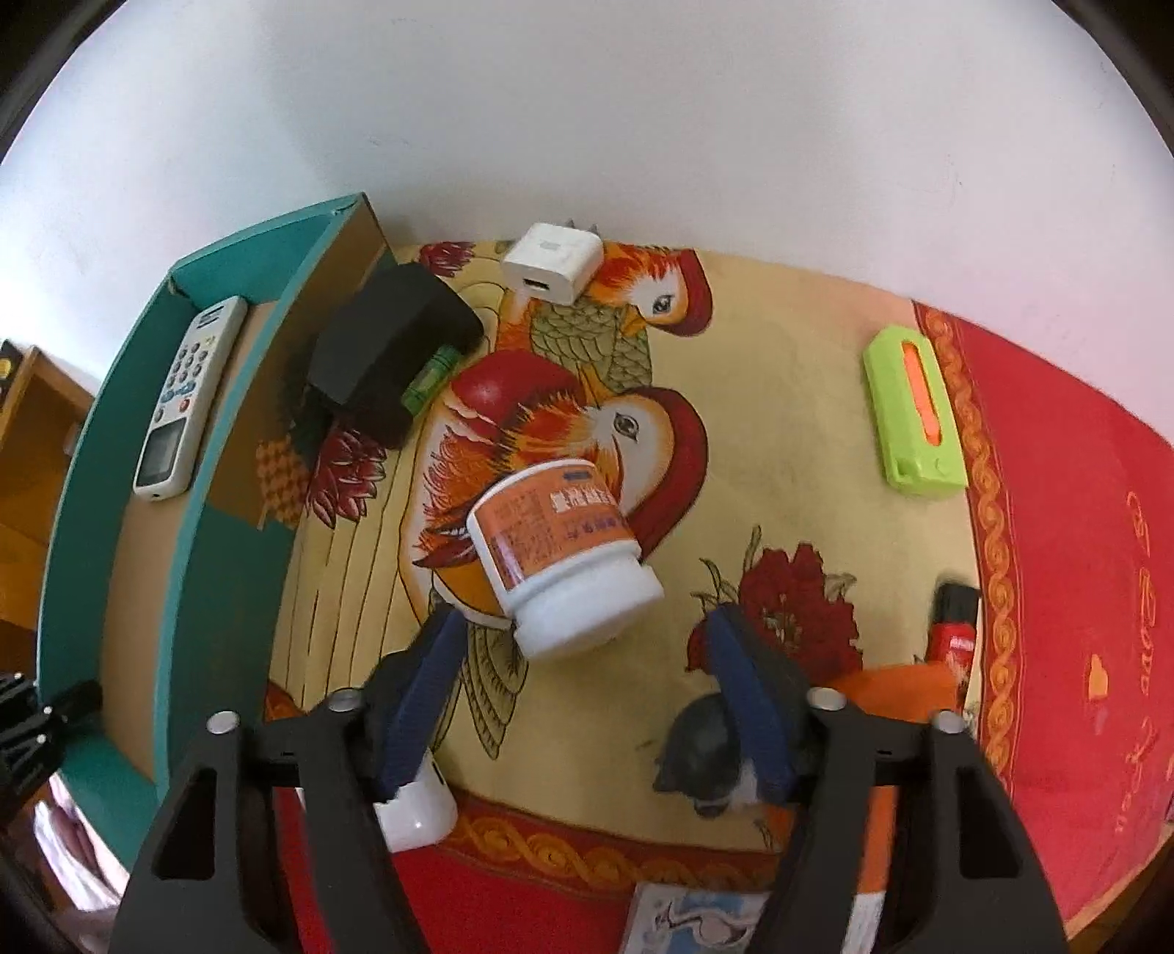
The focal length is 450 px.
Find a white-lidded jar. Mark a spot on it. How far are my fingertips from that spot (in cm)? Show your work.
Where the fingertips would meet: pixel (592, 618), depth ≈ 12.9 cm
White-lidded jar: pixel (556, 544), depth ≈ 11.0 cm
Forward = object depth − fingertip depth = 11.0 − 12.9 = -1.9 cm
Right of the fingertips ≈ -0.9 cm
Down from the fingertips ≈ -2.4 cm
Straight-line distance = √(forward² + right² + down²) = √((-1.9)² + (-0.9)² + (-2.4)²) = 3.2 cm
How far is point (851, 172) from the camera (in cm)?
13.2
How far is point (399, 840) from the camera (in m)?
0.10
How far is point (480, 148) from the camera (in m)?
0.16
